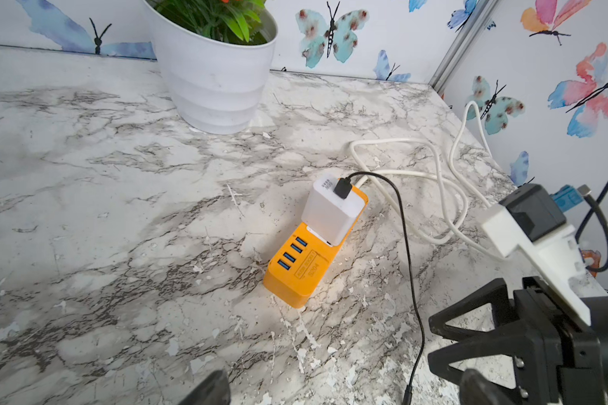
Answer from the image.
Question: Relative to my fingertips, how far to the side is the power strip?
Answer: The side-to-side move that centers the gripper on the power strip is 0.045 m left.

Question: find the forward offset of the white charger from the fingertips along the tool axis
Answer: Along where the gripper points, the separation between its tips and the white charger is 0.169 m.

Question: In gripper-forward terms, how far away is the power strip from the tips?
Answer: The forward distance from the fingertips along the tool axis to the power strip is 0.141 m.

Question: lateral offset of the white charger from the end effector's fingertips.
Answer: With respect to the gripper tips, the lateral displacement of the white charger is 0.010 m left.

